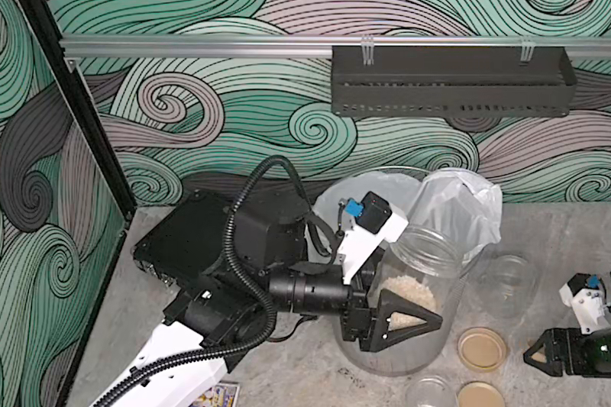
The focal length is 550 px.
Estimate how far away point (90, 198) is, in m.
1.12
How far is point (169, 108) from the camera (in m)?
1.09
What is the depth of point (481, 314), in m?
1.06
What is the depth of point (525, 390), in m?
0.96
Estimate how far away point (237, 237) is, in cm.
53.1
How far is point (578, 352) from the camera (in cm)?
76.4
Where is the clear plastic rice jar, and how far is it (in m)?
(509, 285), 0.995 m
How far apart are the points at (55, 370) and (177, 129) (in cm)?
51.3
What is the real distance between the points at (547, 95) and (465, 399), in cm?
51.9
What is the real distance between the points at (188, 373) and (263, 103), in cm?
73.7
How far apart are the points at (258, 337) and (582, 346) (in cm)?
46.5
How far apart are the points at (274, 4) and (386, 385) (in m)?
0.68
